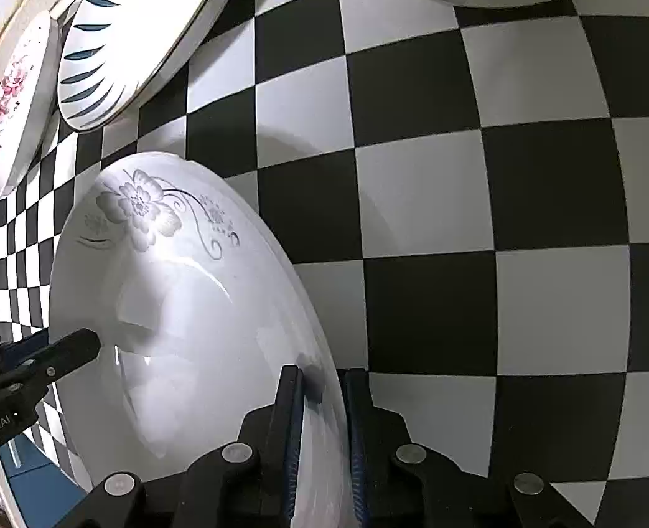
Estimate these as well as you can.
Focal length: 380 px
Need depth of pixel <216, 480> from the camera. A rough figure will do. approximately 0.07 metres
Need depth of pixel <565, 426> from the camera. A rough figure will do. approximately 0.10 metres
Need depth of pixel <373, 317> from the camera. A rough figure will do. approximately 0.13 metres
